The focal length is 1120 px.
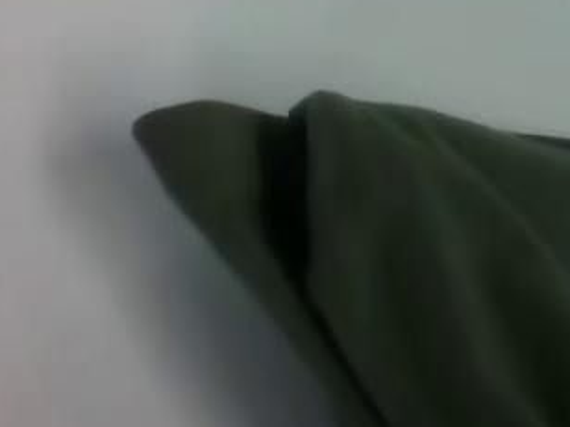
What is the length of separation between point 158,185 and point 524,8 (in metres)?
0.121

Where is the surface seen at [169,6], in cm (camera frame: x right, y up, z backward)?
(-2.6, 4.7, -25.6)

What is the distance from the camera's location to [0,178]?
0.760 ft

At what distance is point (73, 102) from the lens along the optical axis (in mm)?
242

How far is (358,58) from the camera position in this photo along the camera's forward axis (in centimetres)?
27.5

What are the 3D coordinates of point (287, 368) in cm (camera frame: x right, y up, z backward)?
(0.1, -3.3, -24.4)

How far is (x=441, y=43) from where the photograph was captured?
11.32 inches

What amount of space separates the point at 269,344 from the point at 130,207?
41 millimetres

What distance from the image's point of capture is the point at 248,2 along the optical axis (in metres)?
0.266

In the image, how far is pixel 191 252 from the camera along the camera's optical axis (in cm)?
24.3

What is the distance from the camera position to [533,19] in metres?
0.304

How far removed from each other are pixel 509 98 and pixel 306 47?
60 millimetres

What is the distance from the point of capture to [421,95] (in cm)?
27.9

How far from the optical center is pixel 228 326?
241 millimetres

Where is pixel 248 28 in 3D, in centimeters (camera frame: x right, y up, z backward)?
(-0.9, 4.3, -26.4)

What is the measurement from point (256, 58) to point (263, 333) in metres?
0.064
